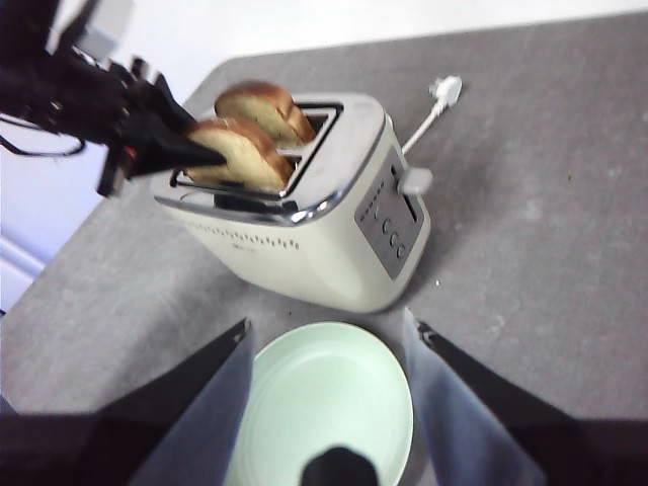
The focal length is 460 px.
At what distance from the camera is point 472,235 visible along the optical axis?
494mm

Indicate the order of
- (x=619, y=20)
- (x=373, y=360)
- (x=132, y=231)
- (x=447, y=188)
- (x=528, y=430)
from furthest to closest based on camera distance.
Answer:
(x=132, y=231) → (x=619, y=20) → (x=447, y=188) → (x=373, y=360) → (x=528, y=430)

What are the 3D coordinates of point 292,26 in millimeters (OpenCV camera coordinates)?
(-78, -419, 893)

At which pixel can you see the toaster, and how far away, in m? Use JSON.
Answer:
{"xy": [315, 254], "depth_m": 0.393}

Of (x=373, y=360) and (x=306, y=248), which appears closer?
(x=306, y=248)

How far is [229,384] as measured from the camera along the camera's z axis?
102 mm

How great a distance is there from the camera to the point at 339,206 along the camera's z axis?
0.360 m

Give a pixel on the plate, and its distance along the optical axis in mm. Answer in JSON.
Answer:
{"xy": [334, 389], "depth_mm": 451}

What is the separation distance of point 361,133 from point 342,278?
13.2 centimetres

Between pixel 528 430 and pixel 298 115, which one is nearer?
pixel 528 430

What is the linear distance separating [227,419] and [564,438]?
70mm

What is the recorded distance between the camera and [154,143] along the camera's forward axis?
0.372 metres

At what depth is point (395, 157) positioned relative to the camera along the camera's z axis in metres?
0.409

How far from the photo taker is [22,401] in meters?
0.642

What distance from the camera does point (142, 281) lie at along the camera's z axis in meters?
0.691

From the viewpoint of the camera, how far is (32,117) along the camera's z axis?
0.332m

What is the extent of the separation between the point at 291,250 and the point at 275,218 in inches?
1.63

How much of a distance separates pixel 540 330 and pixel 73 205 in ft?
4.768

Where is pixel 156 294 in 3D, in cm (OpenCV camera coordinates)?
(-25.3, 7.6, 66.1)
